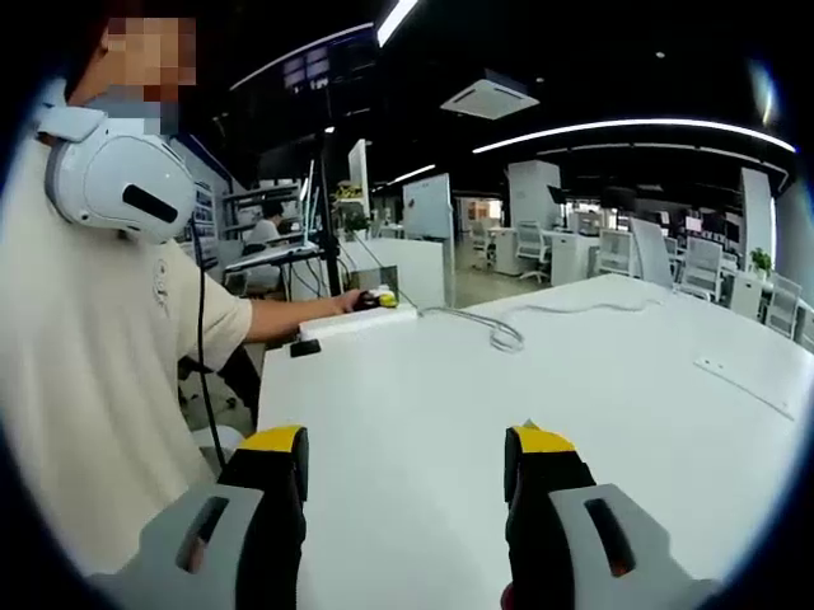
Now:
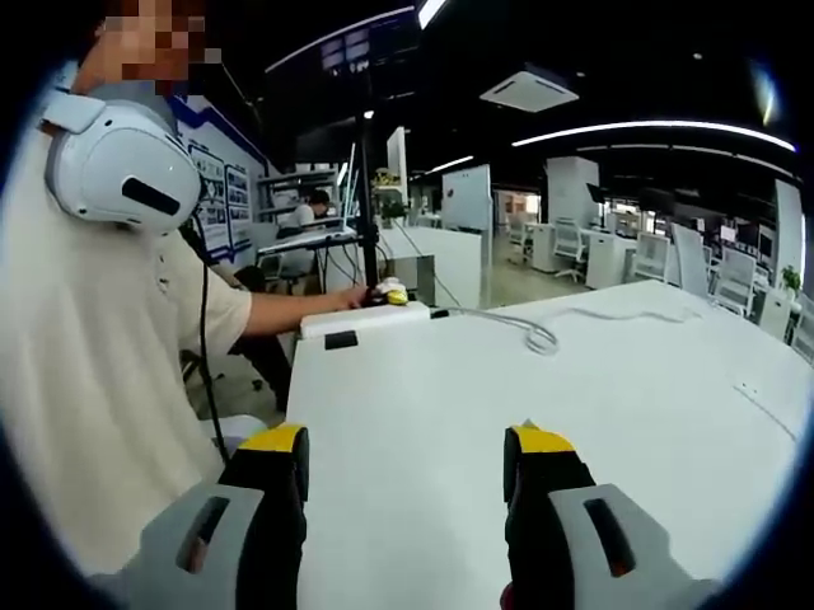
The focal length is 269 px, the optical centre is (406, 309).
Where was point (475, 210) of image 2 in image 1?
[436, 218]
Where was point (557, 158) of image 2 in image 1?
[518, 163]
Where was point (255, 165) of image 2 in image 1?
[219, 182]
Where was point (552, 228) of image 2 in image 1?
[514, 231]
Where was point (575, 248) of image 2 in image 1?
[538, 249]
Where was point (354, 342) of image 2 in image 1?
[317, 349]
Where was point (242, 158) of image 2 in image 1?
[208, 175]
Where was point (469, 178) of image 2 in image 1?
[430, 187]
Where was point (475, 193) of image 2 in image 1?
[435, 202]
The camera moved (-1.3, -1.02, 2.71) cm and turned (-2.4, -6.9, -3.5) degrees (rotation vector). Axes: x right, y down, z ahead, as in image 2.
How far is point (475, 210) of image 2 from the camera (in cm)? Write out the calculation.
Same point in image 1: (436, 218)
Lens distortion: too large to triangulate
Depth ≈ 227.1 cm
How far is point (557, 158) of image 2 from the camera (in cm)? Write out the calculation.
Same point in image 1: (518, 163)
Lens distortion: too large to triangulate
Depth ≈ 478.0 cm
